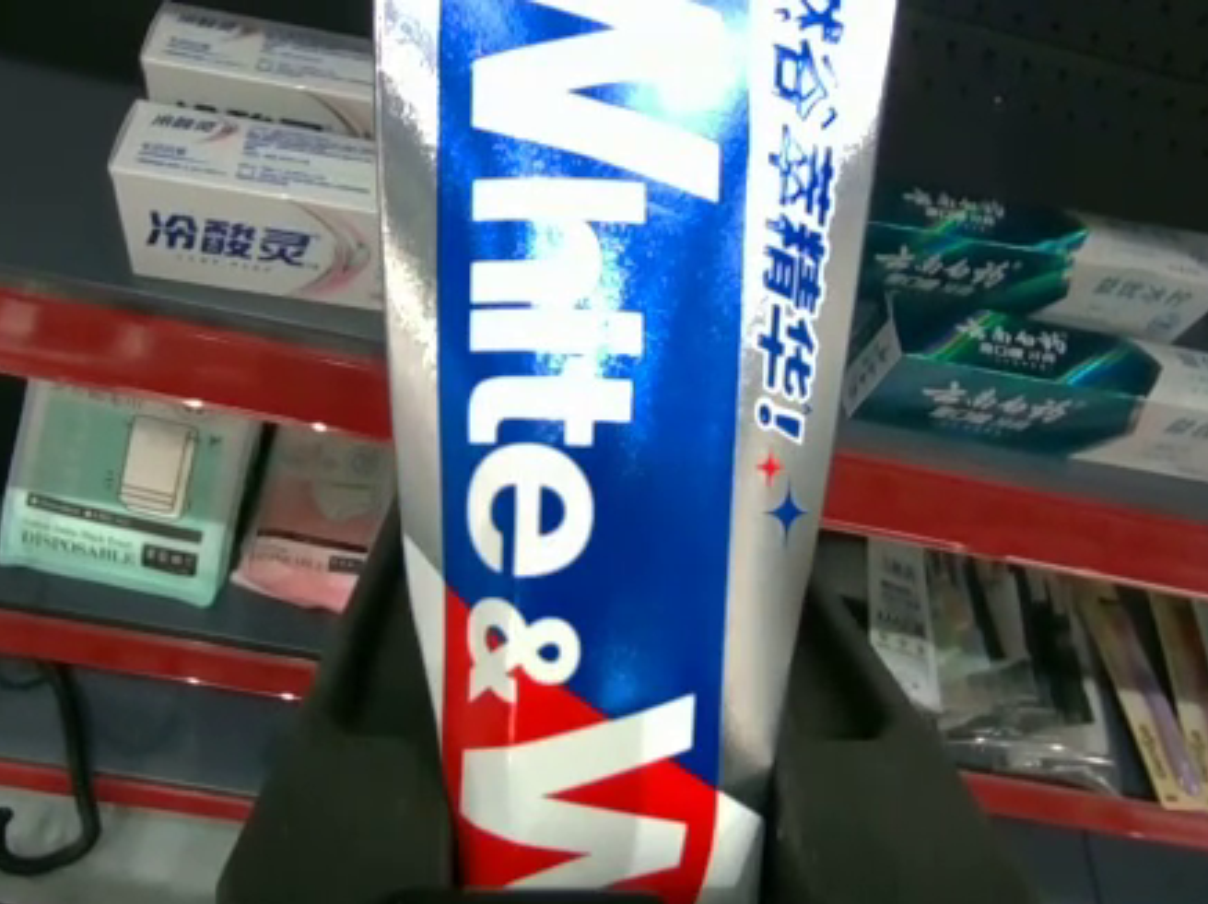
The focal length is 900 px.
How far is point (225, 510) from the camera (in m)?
0.73
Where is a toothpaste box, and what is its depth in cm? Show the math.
Position in the image: (241, 192)
Endpoints: (237, 289), (262, 126)
Span in the image = sqrt((262 - 237)^2 + (289 - 126)^2) = 165 px
Actual span: about 6.8 cm
Distance = focal length * actual span / span in the image = 900 * 6.8 / 165 = 37.1 cm
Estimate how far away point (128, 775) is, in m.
1.06
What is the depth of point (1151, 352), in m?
0.41
